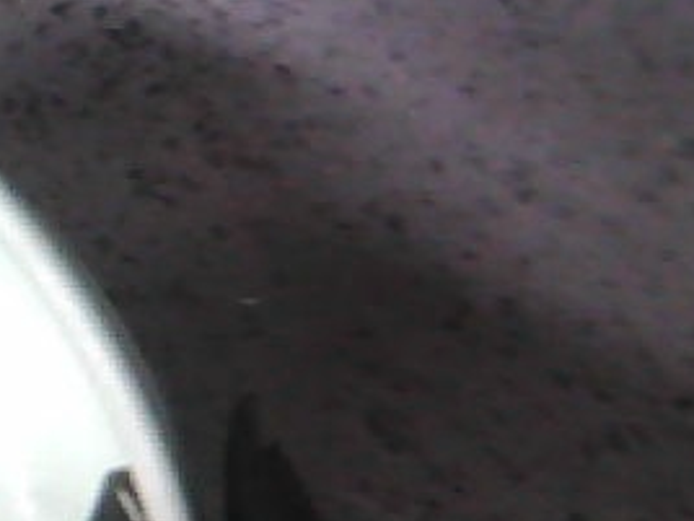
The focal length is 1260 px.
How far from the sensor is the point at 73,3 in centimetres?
18.2

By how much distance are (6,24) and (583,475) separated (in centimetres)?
10.3

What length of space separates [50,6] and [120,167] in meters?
0.026

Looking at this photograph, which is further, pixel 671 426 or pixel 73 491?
pixel 671 426

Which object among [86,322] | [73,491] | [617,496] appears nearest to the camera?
[86,322]

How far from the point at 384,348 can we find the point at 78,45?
0.062 metres

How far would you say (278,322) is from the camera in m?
0.179

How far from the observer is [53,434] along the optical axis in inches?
5.59

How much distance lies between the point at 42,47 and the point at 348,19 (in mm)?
45

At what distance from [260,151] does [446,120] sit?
0.086 feet

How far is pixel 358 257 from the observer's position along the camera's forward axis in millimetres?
178

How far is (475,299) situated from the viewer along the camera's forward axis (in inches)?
6.98

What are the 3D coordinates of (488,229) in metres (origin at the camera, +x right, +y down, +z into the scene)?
(0.019, -0.004, 0.178)

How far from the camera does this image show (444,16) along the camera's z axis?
0.587ft

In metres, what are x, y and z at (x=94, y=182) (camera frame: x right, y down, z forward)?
(-0.036, -0.011, 0.180)

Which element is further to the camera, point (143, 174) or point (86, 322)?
point (143, 174)

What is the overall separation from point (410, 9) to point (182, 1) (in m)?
0.033

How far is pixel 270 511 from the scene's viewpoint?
10.2cm

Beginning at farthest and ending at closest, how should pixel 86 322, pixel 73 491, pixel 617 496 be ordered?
1. pixel 617 496
2. pixel 73 491
3. pixel 86 322

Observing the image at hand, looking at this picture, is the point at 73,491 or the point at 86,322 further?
the point at 73,491

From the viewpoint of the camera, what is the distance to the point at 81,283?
0.110 m

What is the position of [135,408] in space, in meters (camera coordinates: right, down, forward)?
(-0.018, 0.012, 0.105)

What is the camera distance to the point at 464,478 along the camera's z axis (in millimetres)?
177
